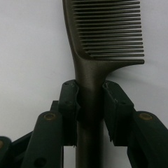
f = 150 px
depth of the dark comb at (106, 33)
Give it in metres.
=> 0.083 m
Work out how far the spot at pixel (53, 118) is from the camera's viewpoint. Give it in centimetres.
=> 6.3 cm
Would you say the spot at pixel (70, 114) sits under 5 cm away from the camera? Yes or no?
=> no
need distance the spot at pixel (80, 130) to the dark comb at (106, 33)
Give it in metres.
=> 0.055 m
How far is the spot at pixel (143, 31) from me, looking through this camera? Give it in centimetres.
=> 11.9 cm
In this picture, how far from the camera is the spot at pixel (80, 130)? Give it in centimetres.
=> 8.3 cm
